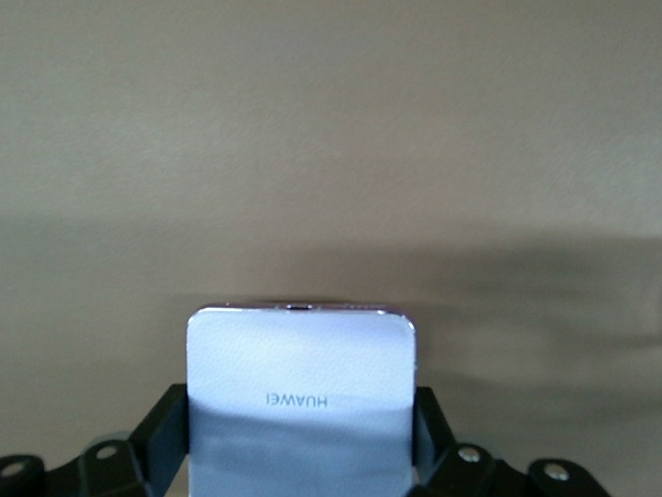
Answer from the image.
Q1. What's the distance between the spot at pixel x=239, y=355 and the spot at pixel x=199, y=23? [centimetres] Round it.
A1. That's roughly 13 centimetres.

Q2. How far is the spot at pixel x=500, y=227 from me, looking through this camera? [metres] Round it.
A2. 0.17 metres, roughly.

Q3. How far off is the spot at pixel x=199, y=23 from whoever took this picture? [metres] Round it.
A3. Estimated at 0.17 metres.

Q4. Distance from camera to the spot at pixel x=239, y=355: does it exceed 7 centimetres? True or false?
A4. True

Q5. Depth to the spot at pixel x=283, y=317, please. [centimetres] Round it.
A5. It's about 14 centimetres away.

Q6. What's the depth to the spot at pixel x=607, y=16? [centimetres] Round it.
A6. The spot at pixel x=607, y=16 sits about 16 centimetres away.

